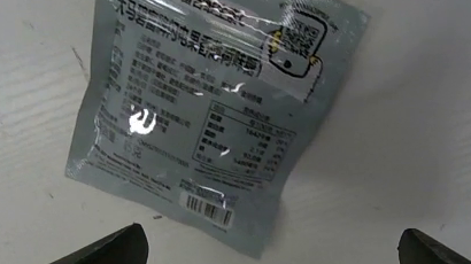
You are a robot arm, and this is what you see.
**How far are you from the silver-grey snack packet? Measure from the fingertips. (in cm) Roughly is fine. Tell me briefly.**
approx 7 cm

